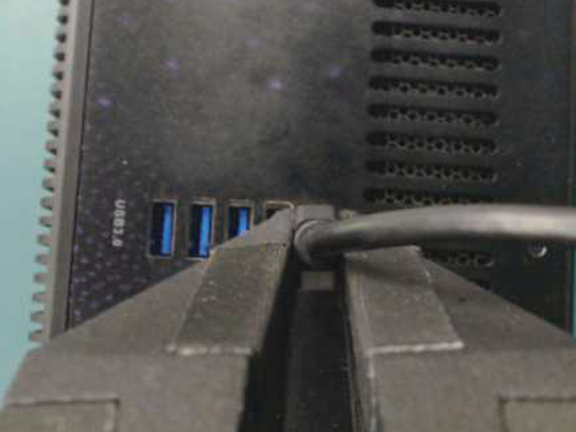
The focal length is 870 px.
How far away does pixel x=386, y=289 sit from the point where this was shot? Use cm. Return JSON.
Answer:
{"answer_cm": 11.2}
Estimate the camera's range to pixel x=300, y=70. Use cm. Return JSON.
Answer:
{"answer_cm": 18.6}
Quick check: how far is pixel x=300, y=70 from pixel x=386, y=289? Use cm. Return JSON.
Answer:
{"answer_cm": 8.5}
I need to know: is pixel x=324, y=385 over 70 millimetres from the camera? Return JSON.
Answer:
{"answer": true}
